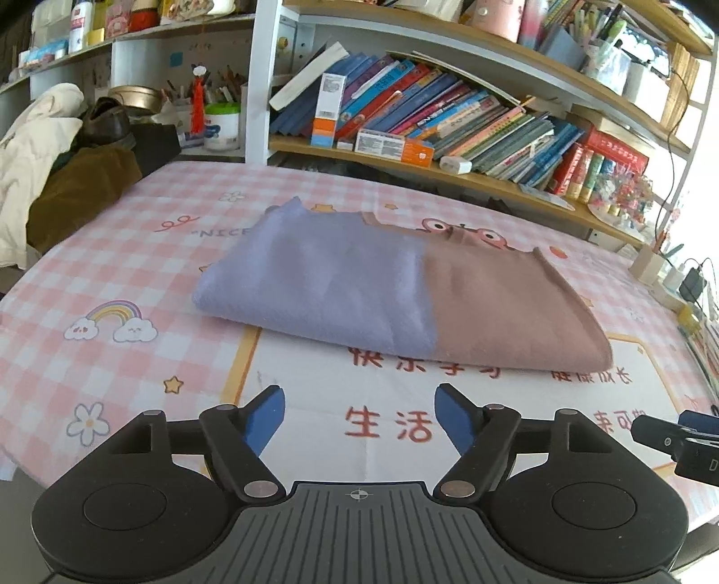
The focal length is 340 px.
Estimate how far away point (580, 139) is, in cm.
57.0
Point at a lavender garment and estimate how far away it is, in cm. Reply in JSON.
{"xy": [338, 278], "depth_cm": 29.2}
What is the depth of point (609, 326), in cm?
37.1
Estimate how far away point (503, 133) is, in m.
0.573
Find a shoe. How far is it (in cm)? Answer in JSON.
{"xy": [106, 122], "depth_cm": 38.7}
